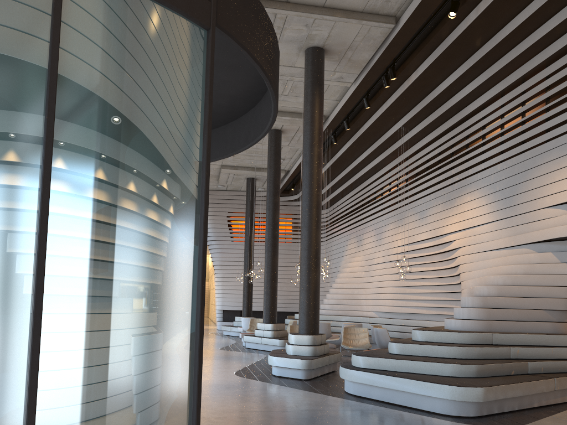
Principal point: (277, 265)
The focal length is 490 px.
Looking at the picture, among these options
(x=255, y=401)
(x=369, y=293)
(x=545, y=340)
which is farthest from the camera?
(x=369, y=293)

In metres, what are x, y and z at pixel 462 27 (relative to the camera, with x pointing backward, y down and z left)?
(-8.00, -3.90, -3.02)

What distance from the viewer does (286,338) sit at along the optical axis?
40.7 feet

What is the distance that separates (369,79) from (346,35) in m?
1.71

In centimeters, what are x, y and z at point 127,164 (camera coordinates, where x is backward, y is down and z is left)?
(-176, -36, 54)

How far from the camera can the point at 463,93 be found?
964 cm

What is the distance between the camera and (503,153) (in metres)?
9.06

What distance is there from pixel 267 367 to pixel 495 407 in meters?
4.65

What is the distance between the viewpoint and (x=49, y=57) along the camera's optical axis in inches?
63.1

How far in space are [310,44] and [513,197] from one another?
15.0ft

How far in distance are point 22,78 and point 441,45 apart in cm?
869

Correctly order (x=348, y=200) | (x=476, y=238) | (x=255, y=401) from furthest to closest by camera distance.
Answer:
1. (x=348, y=200)
2. (x=476, y=238)
3. (x=255, y=401)

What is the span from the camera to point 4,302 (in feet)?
4.97

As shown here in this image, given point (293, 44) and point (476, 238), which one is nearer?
point (293, 44)

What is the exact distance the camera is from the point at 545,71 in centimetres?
796

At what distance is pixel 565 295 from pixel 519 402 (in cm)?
222

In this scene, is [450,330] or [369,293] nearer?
[450,330]

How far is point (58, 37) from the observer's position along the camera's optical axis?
1615 mm

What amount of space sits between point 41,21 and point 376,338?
10252mm

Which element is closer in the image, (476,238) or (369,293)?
(476,238)

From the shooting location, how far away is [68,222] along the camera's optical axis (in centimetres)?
163

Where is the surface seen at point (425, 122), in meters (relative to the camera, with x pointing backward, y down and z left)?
(-11.23, -3.30, -3.40)

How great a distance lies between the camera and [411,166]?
42.1 feet
